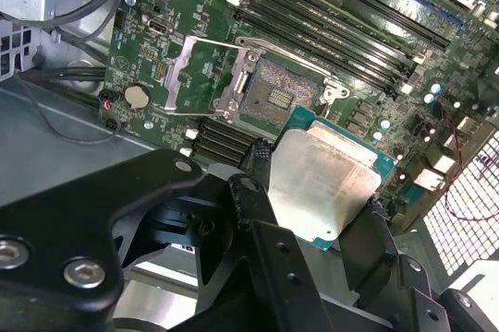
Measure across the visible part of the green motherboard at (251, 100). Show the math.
True span ≈ 30.9 cm
Edge pixels: (119, 100), (475, 100)
Apparent span = 475 - 119 = 356 px
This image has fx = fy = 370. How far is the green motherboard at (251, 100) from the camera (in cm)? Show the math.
Depth = focal length * true span / apparent span = 370 * 30.9 / 356 = 32.1 cm
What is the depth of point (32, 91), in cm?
32.1
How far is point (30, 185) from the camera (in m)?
0.24
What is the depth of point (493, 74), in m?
0.29
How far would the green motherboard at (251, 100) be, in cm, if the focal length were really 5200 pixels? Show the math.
Depth = focal length * true span / apparent span = 5200 * 30.9 / 356 = 451.3 cm
